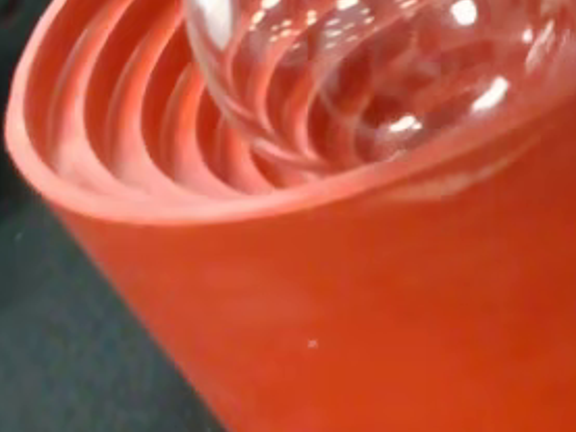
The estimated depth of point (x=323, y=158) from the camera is 145mm.
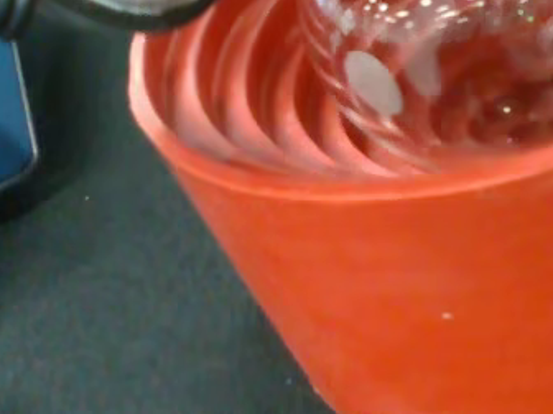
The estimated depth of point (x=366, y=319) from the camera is 109mm.
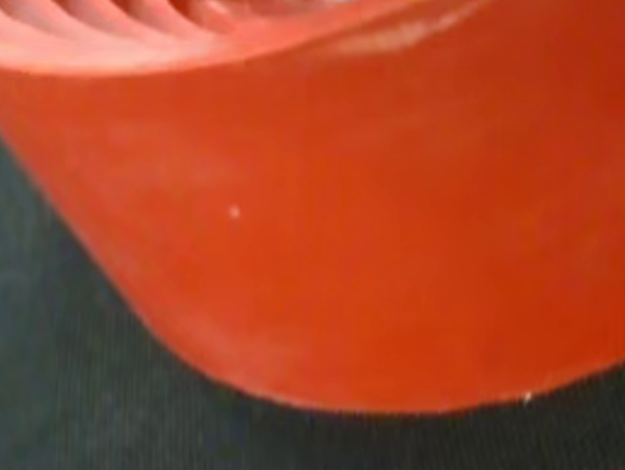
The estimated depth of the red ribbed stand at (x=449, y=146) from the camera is 116mm.
